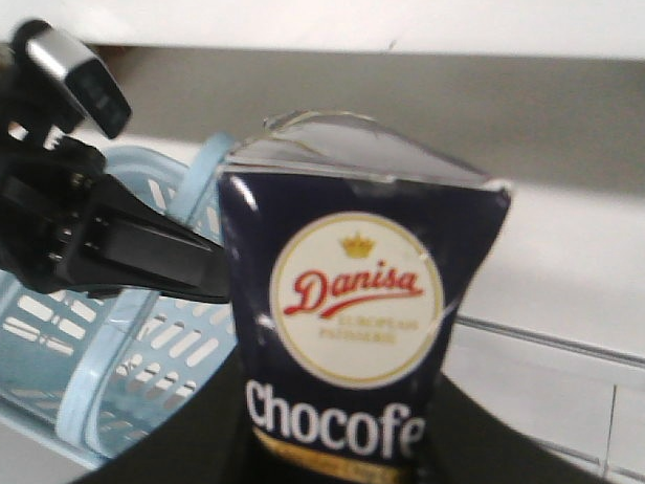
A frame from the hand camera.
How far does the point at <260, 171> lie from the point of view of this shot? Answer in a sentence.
In camera coordinates, the point at <260, 171> has a depth of 71 mm.

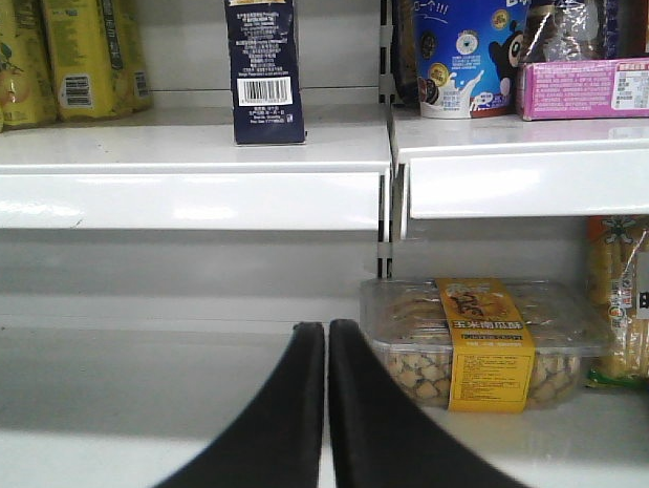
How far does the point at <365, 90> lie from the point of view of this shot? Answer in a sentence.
In camera coordinates, the point at <365, 90> has a depth of 571 mm.

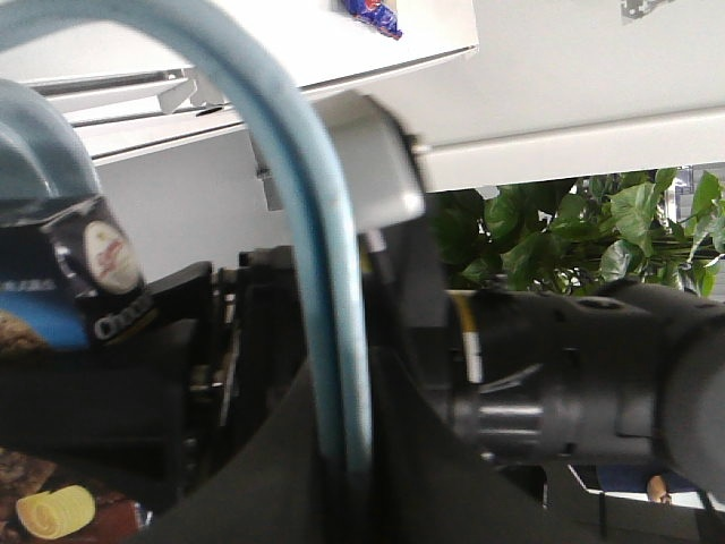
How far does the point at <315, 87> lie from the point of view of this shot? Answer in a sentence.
In camera coordinates, the point at <315, 87> has a depth of 545 mm.

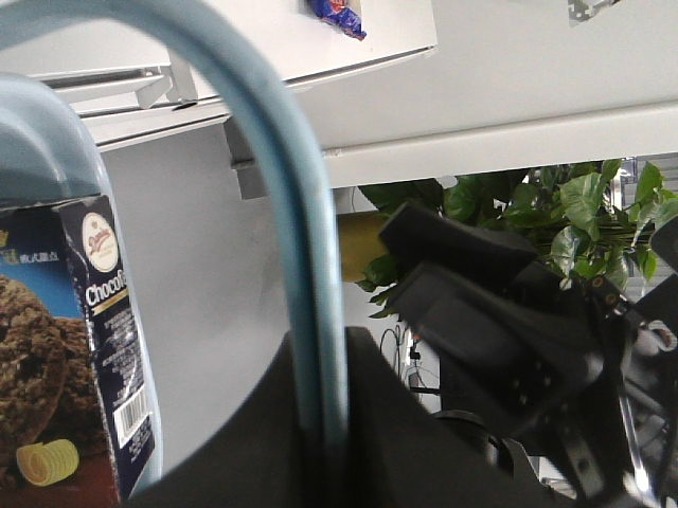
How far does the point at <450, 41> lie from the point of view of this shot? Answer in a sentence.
In camera coordinates, the point at <450, 41> has a depth of 1153 mm.

